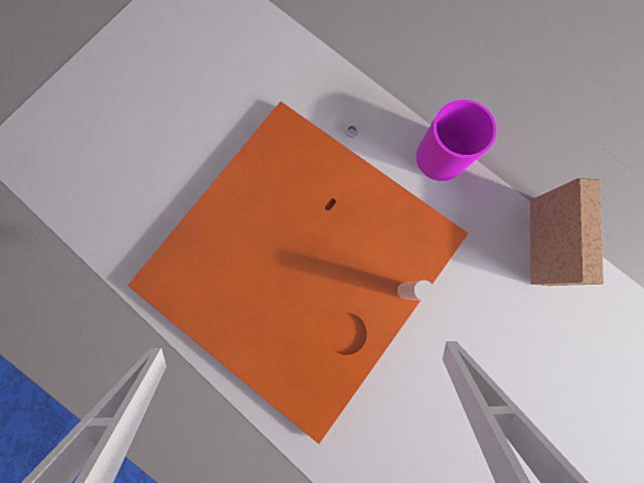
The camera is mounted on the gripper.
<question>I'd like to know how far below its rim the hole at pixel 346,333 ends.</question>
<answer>about 0.5 centimeters</answer>
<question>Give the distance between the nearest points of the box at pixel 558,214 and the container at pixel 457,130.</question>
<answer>about 5.7 centimeters</answer>
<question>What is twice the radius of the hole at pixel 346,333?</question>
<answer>about 3.0 centimeters</answer>
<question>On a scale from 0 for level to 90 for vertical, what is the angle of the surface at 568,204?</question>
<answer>about 90°</answer>
